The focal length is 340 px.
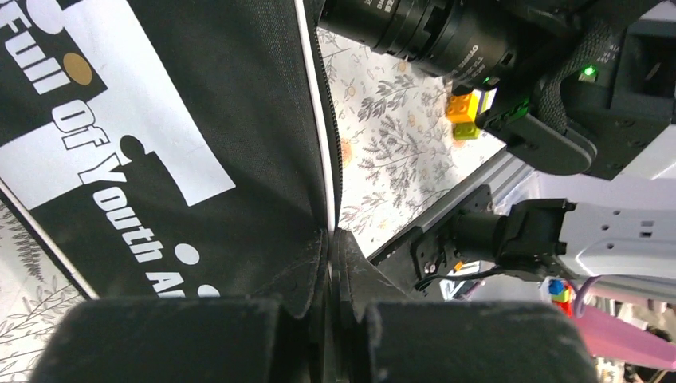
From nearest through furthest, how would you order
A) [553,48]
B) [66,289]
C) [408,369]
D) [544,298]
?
[408,369] < [553,48] < [66,289] < [544,298]

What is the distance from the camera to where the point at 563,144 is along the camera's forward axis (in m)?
0.176

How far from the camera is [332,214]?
138 millimetres

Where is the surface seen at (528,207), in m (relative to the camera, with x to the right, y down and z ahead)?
(0.214, 0.014, 0.388)

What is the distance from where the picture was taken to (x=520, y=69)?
17.7 centimetres

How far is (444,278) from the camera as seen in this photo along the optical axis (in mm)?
440

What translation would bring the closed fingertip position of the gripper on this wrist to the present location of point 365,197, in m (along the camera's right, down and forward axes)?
(0.029, -0.016, 0.214)

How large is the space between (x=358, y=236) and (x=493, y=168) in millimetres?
310

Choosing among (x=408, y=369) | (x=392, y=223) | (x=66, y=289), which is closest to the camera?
(x=408, y=369)

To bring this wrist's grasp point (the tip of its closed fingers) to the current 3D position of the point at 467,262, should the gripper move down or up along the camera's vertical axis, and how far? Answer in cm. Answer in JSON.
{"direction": "down", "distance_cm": 7.4}

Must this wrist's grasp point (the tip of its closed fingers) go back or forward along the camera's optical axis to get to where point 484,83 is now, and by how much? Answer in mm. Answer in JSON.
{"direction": "forward", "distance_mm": 39}

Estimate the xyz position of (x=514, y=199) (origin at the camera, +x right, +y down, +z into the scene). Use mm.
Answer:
(312, 7, 609)

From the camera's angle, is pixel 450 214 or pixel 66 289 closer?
pixel 66 289

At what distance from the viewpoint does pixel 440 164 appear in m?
0.452

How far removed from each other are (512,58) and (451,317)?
7.10 inches

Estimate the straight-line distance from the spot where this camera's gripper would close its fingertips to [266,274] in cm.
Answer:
3.8

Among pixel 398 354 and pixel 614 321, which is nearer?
pixel 398 354

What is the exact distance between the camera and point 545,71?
16.9 cm

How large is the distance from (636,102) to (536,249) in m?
0.229

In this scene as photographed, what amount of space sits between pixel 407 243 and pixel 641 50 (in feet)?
0.923

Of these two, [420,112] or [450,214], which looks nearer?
[420,112]

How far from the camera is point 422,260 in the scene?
1.375 ft

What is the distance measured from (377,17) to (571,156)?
0.125 m

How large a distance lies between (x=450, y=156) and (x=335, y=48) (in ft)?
0.743

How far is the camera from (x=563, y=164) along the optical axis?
188mm

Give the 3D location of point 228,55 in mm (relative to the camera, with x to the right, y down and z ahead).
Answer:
(-41, -51, 126)

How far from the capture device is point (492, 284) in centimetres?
56.2
